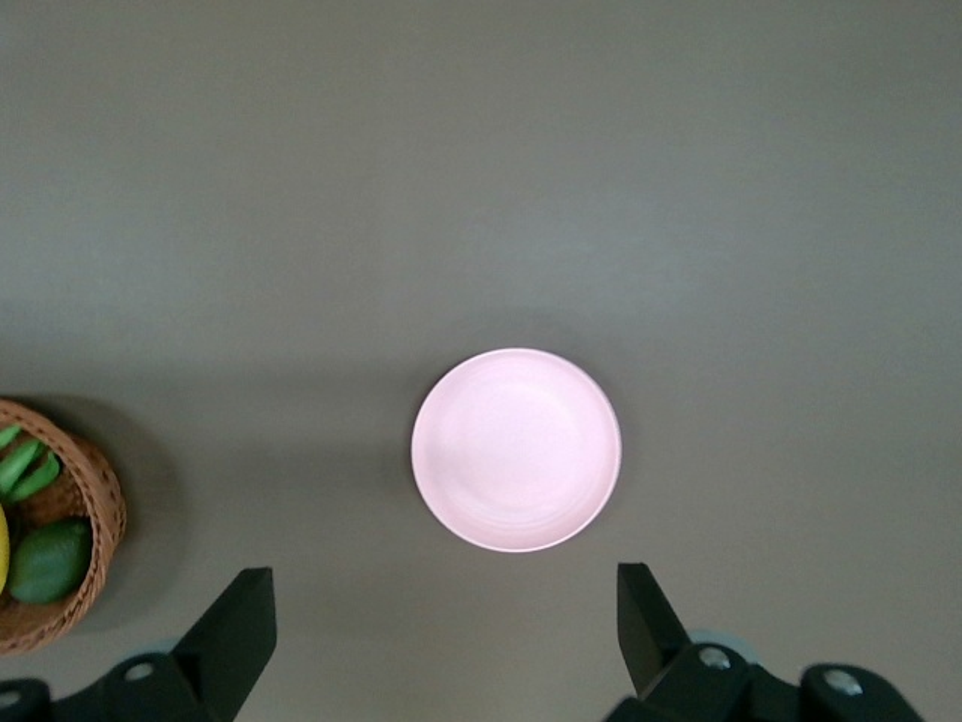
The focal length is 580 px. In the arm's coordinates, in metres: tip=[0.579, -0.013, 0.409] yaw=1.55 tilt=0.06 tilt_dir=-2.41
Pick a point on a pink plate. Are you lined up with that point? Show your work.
Pink plate: pixel (514, 448)
Going straight down, the gripper lands at: (486, 394)
Gap right in the picture ≈ 0.026 m
Gap up in the picture ≈ -0.054 m
Picture right, in the arm's axes = (cos(yaw), sin(yaw)) = (cos(1.55), sin(1.55)) = (0.021, 1.000)
Picture up, in the arm's axes = (-sin(yaw), cos(yaw)) = (-1.000, 0.021)
Move = gap right × picture right + gap up × picture up = 0.026 × (0.021, 1.000) + (-0.054) × (-1.000, 0.021) = (0.055, 0.025) m
Target = tip + move = (0.579, -0.013) + (0.055, 0.025) = (0.634, 0.012) m
Length of the move = √(0.055² + 0.025²) = 0.060 m
Lined up (within 0.02 m)? 0.060 ≥ 0.02, so no
